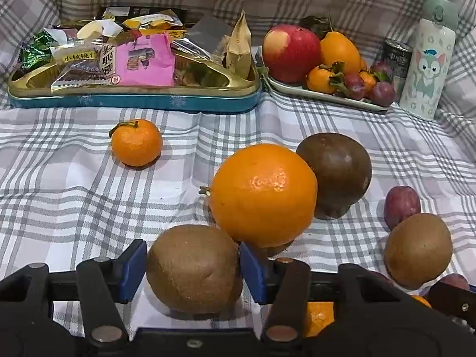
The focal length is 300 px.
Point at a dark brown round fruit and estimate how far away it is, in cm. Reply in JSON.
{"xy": [337, 172], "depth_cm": 20.0}
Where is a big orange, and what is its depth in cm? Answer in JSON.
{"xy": [263, 194], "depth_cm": 17.4}
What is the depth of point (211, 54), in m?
0.318
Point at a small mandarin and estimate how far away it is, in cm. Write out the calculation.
Location: (137, 142)
Opposite edges: (111, 150), (161, 137)
Span in pixels = sqrt((161 - 111)**2 + (150 - 137)**2) = 52 px
Physical span ~ 4.4 cm
Distance from the camera = focal length * physical span / span in pixels = 300 * 4.4 / 52 = 25.4 cm
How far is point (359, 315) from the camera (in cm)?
6.0
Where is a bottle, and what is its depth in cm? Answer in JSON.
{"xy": [429, 65], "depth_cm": 30.8}
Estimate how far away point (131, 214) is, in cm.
22.1
